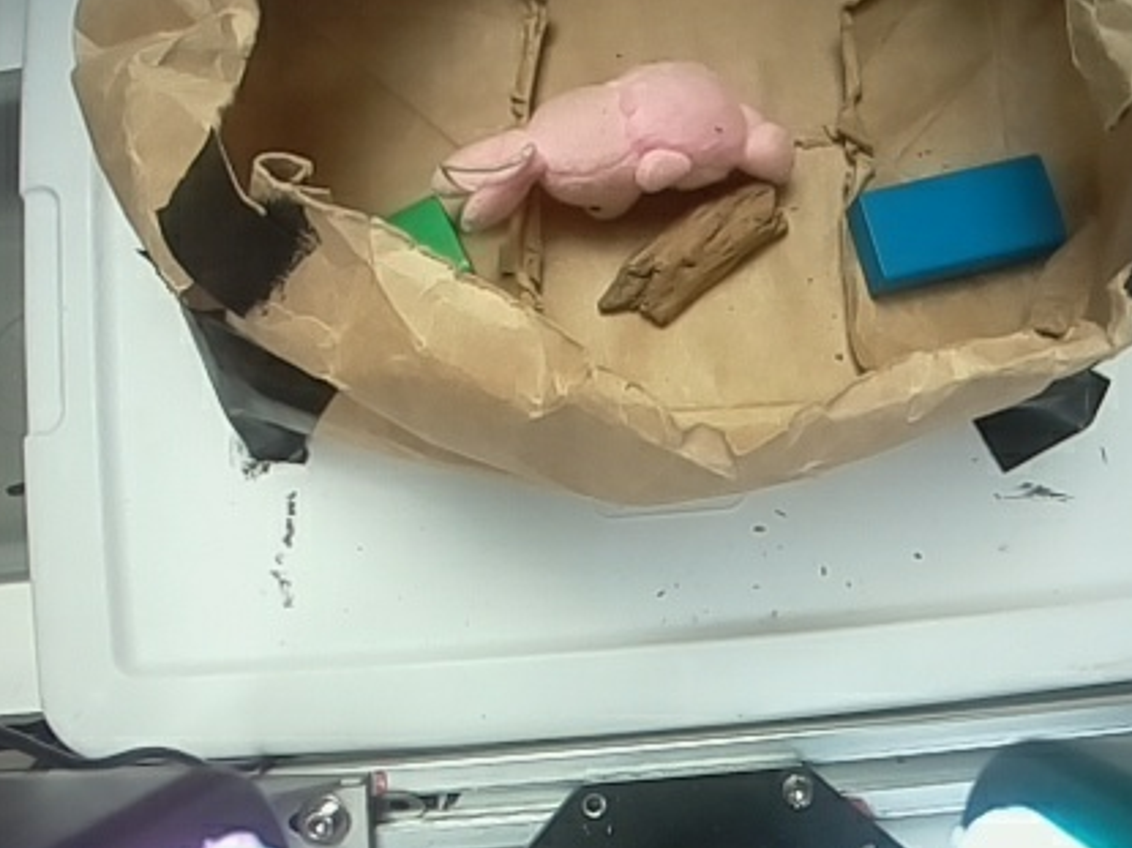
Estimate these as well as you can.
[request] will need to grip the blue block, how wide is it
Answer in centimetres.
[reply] 3.1 centimeters
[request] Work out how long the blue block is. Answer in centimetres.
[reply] 6.4 centimeters
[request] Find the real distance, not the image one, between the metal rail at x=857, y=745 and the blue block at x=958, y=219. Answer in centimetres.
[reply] 16.3 centimeters
